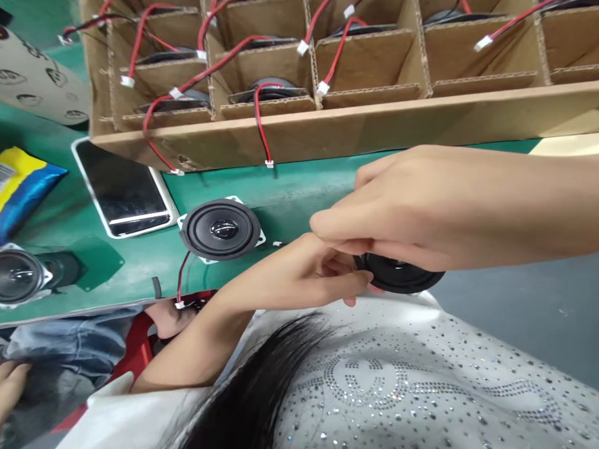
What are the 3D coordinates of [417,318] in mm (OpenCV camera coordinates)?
(134, 140, 207)

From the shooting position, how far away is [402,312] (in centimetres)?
21.6

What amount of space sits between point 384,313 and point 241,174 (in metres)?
0.265

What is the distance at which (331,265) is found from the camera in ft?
0.564

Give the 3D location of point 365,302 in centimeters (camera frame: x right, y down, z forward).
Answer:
(8.0, 12.4, 22.6)

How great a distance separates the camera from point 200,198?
0.215 m

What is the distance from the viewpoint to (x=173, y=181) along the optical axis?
0.724 ft

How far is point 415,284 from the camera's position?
0.149m

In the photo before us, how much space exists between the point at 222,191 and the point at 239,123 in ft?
0.327

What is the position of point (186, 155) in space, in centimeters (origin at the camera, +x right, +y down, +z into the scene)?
(-9.7, -8.0, 17.7)

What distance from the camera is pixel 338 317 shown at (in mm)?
224

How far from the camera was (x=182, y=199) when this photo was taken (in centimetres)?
21.9

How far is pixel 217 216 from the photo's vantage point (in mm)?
181

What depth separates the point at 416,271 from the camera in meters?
0.149
